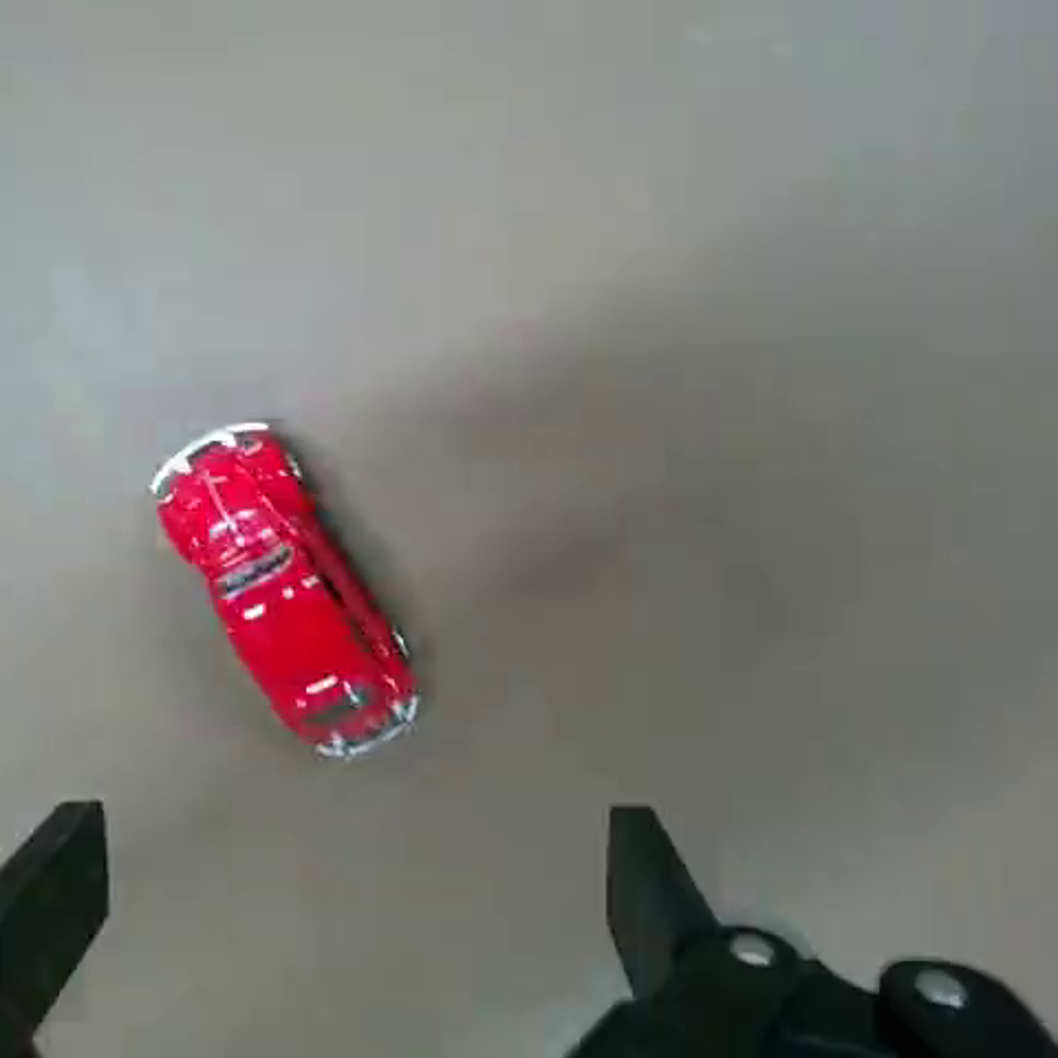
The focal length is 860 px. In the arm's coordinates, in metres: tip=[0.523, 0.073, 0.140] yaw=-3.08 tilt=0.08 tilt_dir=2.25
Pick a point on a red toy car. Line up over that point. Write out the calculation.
Red toy car: at (307, 629)
Spot straight below the gripper: (369, 627)
Error right in the picture ≈ -0.018 m
Error up in the picture ≈ 0.003 m
Picture right, in the arm's axes = (cos(yaw), sin(yaw)) = (cos(-3.08), sin(-3.08)) = (-0.998, -0.062)
Picture up, in the arm's axes = (-sin(yaw), cos(yaw)) = (0.062, -0.998)
Move = error right * picture right + error up * picture up = -0.018 * (-0.998, -0.062) + 0.003 * (0.062, -0.998) = (0.018, -0.002) m
Goal = tip + move = (0.523, 0.073) + (0.018, -0.002) = (0.541, 0.071) m
Length of the move = sqrt(0.018^2 + (-0.002)^2) = 0.018 m
Lined up before moving (within 0.02 m)? 0.018 < 0.02, so yes
